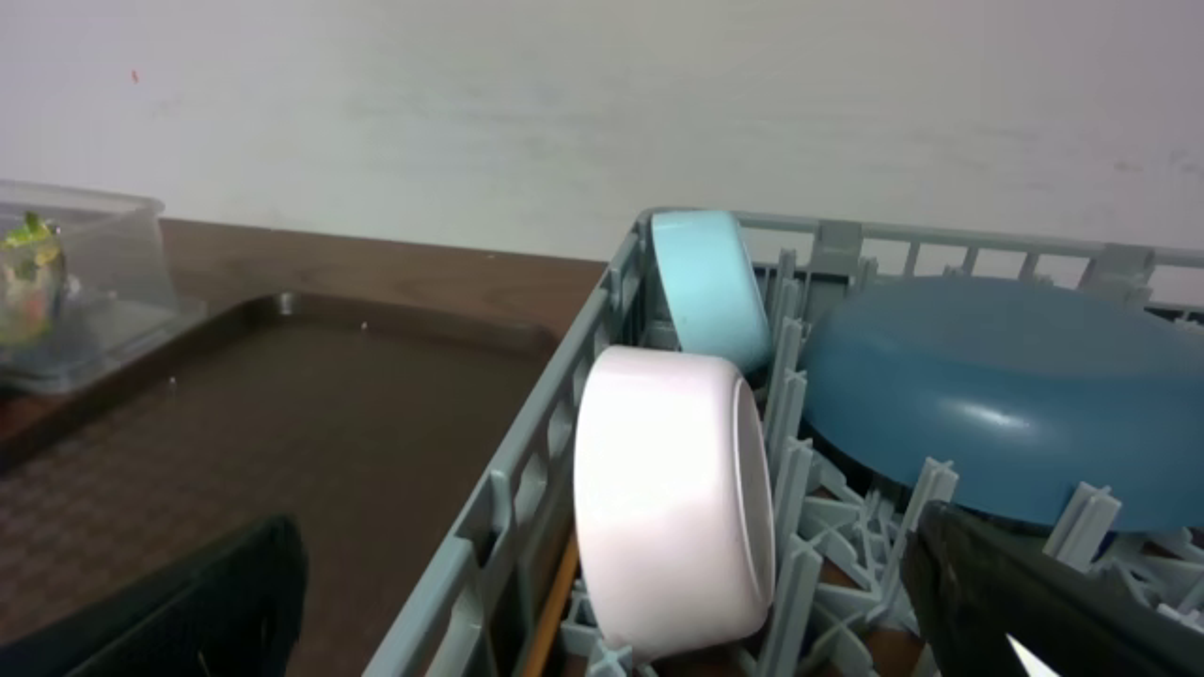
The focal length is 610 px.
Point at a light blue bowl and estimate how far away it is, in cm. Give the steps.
Location: (708, 279)
Opposite edges: (669, 303), (754, 278)
Apparent size = √((754 - 669)² + (303 - 278)²) = 89 px
True size ≈ 4.9 cm
Distance = focal length · true size / apparent size = 610 · 4.9 / 89 = 33.6 cm
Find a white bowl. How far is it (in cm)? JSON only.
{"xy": [670, 472], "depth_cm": 18.8}
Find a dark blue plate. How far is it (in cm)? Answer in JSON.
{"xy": [1018, 378], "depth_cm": 25.6}
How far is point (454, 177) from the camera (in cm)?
63.6
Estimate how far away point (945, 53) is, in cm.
48.5
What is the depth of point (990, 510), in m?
0.246
